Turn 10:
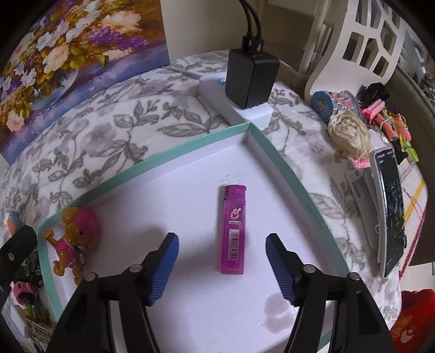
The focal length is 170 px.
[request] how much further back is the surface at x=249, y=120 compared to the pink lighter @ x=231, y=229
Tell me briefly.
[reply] Around 3.6 centimetres, I think.
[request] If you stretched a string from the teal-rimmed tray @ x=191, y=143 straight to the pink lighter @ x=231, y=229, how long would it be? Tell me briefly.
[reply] Close to 8.7 centimetres.
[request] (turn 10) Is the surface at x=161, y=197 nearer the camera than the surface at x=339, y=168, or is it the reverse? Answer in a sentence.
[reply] Pretty sure it's the surface at x=161, y=197.
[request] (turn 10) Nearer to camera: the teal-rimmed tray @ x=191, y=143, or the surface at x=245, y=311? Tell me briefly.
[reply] The surface at x=245, y=311, by the look of it.
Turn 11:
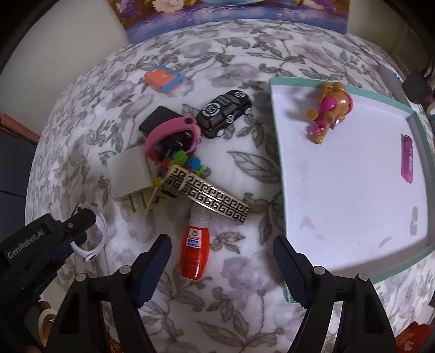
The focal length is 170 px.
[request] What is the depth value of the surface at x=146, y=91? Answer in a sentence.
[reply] Its depth is about 22.6 centimetres.
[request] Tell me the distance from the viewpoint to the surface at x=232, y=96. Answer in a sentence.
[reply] The surface at x=232, y=96 sits about 17.0 centimetres away.
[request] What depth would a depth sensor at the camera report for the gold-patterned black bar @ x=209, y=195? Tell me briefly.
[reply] Roughly 14.0 centimetres.
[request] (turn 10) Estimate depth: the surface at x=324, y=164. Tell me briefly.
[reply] Roughly 18.6 centimetres.
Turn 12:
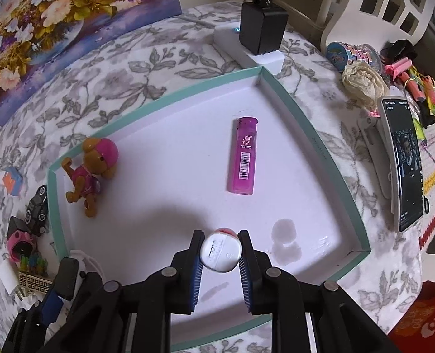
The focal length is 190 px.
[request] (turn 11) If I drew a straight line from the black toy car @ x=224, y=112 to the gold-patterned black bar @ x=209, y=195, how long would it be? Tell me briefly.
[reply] ~9.0 centimetres
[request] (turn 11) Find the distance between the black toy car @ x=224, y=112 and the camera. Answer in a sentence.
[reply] It's 16.2 centimetres away.
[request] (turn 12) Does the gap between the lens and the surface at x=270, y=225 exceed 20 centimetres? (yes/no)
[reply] No
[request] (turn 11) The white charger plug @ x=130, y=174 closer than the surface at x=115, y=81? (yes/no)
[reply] Yes
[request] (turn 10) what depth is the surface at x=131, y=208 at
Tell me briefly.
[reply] About 15.2 centimetres from the camera.
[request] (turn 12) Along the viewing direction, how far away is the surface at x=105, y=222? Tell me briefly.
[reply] Roughly 17.6 centimetres.
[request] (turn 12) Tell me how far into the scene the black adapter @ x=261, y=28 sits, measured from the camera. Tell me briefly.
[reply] Looks like 15.9 centimetres.
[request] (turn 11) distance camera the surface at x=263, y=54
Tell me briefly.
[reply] 19.7 centimetres from the camera.
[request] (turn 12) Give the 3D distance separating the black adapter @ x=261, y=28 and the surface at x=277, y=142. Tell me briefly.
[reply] Around 13.2 centimetres, point to point.
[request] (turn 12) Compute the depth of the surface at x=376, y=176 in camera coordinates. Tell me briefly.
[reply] Maybe 18.0 centimetres.
